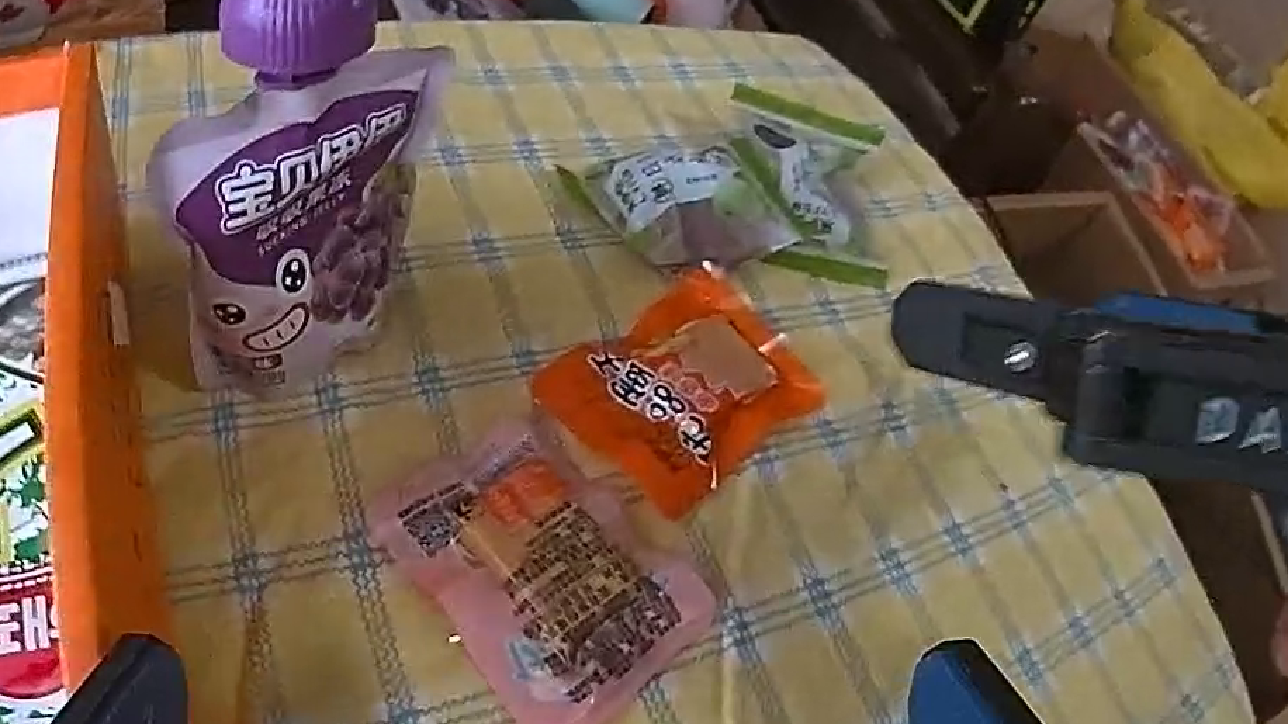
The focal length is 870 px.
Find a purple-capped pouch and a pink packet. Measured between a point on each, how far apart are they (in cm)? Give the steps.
Purple-capped pouch: at (295, 222), depth ≈ 19.8 cm
Pink packet: at (549, 581), depth ≈ 21.1 cm
Difference in the image plane ≈ 10.6 cm
Depth difference = 21.1 - 19.8 = 1.3 cm
Distance = √(difference in the image plane² + depth difference²) = √(10.6² + 1.3²) = 10.7 cm
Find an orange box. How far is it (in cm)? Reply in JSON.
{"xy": [92, 363], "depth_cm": 14.5}
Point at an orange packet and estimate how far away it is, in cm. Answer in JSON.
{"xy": [675, 398], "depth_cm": 24.5}
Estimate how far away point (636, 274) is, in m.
0.286
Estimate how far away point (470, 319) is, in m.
0.261
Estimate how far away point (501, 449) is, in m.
0.233
